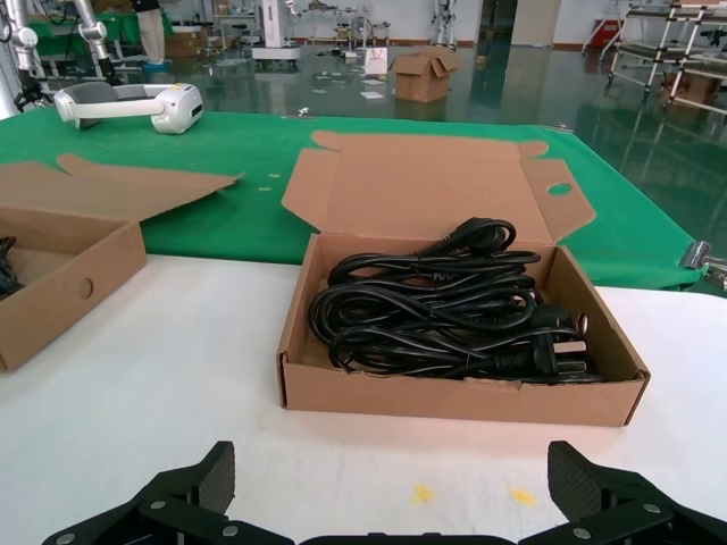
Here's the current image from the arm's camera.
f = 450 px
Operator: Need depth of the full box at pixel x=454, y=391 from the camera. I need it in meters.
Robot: 0.30 meters
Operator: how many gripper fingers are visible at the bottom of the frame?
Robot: two
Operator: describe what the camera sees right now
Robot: An open cardboard box packed with black power cables sits on a white tabletop, with another open box to the left, a green-covered table behind it and a workshop in the background.
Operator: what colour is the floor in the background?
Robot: dark green, shiny
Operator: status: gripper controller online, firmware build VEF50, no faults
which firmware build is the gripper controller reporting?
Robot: The gripper controller is reporting firmware build VEF50.
